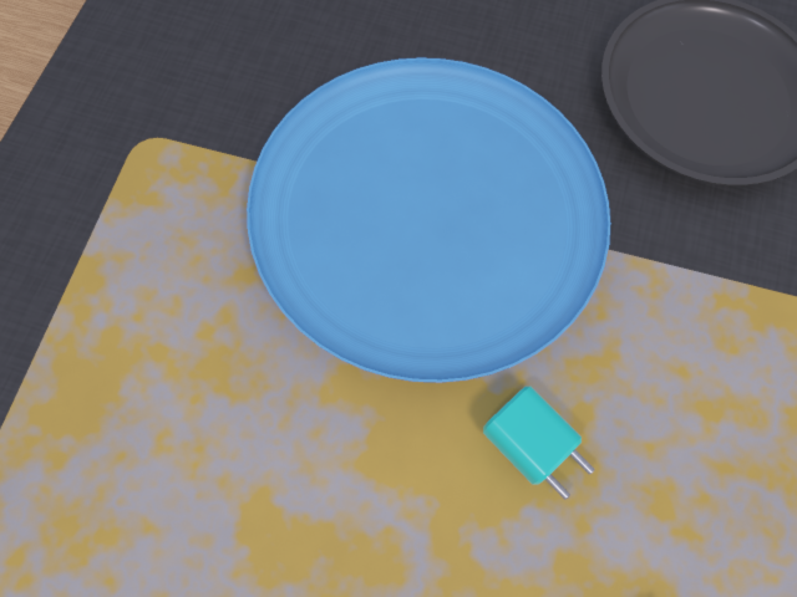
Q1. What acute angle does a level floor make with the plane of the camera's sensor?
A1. 21 degrees

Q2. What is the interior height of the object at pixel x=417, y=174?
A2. 1.2 centimeters

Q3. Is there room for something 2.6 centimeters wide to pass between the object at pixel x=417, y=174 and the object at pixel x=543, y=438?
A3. nope

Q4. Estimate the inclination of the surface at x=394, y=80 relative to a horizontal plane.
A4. 24 degrees

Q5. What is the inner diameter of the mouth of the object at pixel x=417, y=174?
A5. 21.2 centimeters

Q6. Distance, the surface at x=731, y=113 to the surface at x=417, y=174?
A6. 21.3 centimeters

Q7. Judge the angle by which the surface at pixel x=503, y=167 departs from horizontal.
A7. 0 degrees

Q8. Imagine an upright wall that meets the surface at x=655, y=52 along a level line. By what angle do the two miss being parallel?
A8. 90 degrees

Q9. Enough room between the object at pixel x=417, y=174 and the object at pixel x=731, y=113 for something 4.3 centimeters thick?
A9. nope

